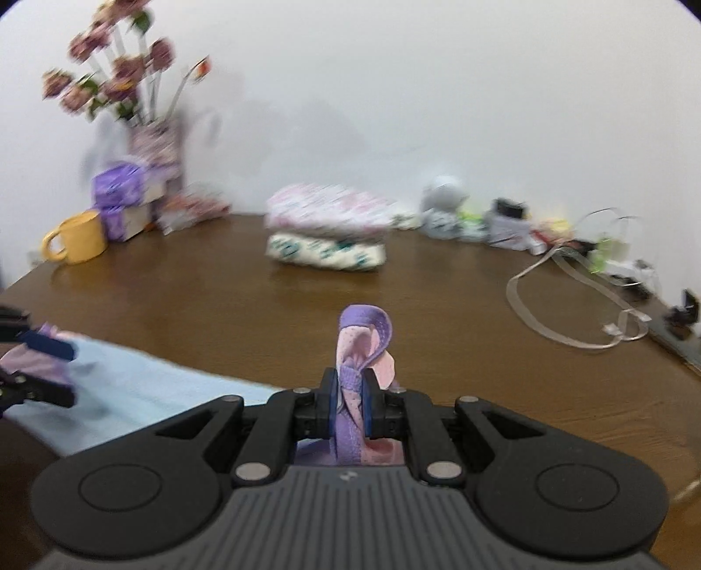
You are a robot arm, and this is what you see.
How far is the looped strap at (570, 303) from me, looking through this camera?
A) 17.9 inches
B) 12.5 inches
A)

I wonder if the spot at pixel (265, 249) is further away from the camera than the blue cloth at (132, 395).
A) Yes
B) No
A)

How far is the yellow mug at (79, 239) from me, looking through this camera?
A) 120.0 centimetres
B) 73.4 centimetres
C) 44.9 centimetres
C)

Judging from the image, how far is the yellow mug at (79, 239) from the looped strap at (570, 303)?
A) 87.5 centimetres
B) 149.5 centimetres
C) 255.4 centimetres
A)

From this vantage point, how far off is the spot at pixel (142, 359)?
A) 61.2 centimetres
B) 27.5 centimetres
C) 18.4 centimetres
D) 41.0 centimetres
B)

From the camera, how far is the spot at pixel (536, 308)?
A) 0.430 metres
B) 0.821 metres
A)

